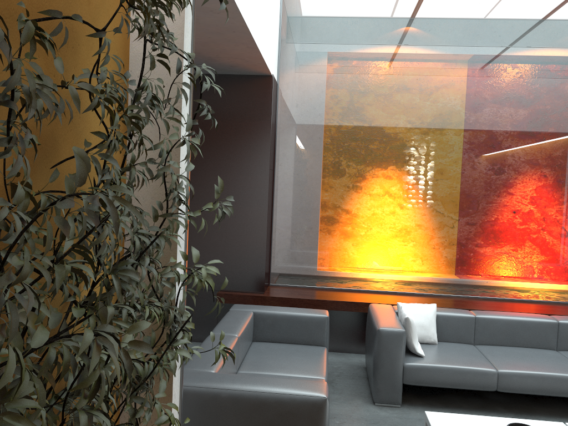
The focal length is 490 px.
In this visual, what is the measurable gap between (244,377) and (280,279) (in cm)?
305

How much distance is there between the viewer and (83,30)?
181 cm

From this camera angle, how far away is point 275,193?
231 inches

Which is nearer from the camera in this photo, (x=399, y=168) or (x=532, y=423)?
(x=532, y=423)

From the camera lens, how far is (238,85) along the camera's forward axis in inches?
212

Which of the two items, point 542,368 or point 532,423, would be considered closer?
point 532,423

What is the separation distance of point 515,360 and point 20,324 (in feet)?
13.5

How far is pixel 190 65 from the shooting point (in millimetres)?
1941

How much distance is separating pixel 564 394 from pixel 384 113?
3334 millimetres

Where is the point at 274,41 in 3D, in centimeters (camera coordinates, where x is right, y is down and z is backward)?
(-10, -190, -544)

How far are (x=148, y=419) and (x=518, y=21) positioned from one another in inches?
224

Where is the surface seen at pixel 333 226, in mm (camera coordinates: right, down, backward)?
(589, 155, -5831)

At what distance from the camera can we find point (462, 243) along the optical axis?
571 cm

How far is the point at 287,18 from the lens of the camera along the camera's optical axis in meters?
5.77

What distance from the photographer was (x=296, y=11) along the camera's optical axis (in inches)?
227

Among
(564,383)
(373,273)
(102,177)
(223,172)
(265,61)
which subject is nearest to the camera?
(102,177)

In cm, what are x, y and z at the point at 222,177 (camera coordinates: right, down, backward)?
(-68, -39, -544)

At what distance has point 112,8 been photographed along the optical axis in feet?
6.67

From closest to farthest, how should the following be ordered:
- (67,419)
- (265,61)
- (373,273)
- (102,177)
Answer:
(102,177) → (67,419) → (265,61) → (373,273)

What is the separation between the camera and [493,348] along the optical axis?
4.56 metres

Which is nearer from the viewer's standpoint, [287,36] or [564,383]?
[564,383]

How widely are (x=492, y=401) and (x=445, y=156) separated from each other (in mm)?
2687

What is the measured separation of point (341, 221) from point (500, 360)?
2.30 metres
